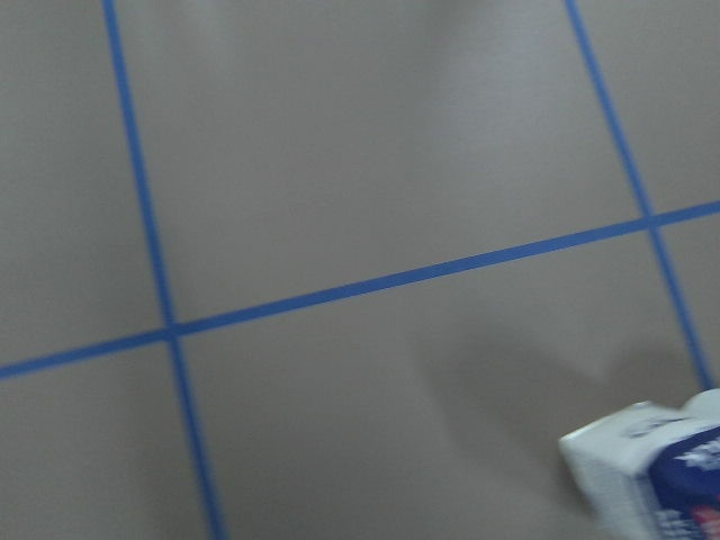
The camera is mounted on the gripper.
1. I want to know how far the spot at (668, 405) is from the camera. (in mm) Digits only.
412
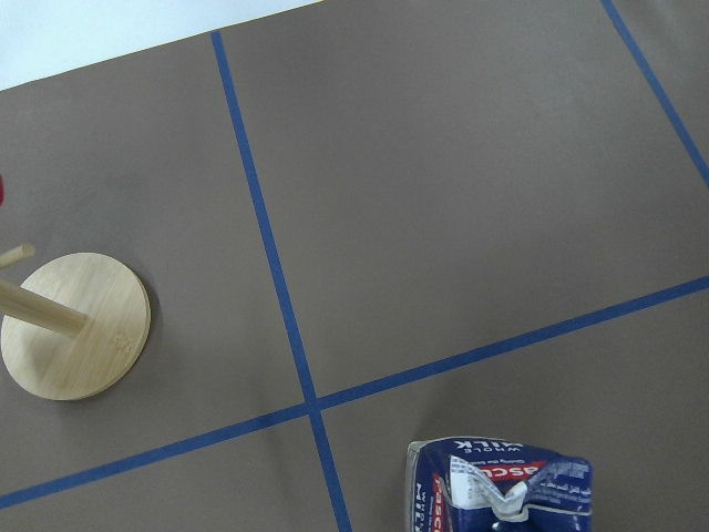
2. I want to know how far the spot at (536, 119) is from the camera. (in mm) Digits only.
497
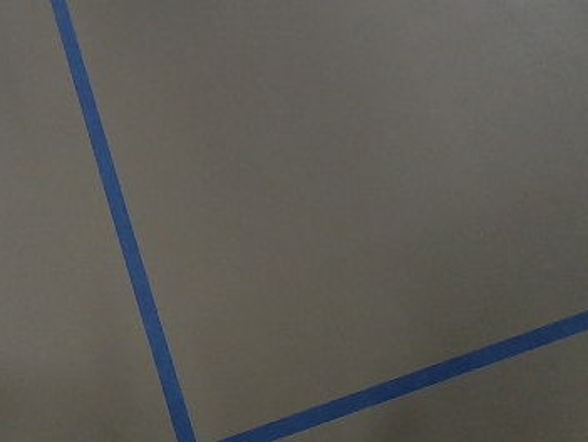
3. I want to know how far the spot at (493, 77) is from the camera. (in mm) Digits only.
506
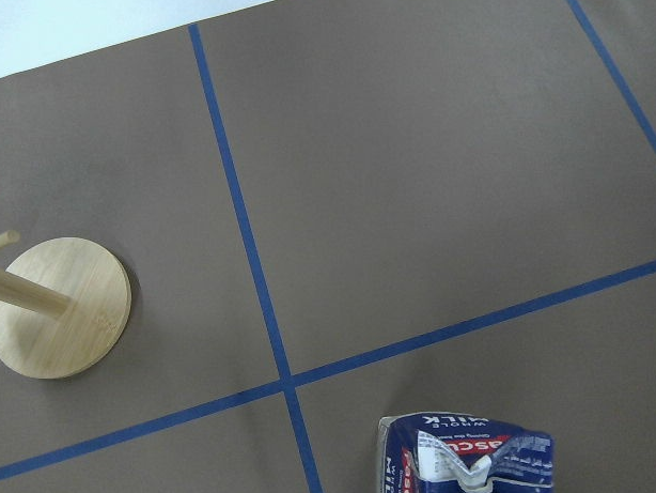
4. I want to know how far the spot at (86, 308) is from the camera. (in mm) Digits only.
443
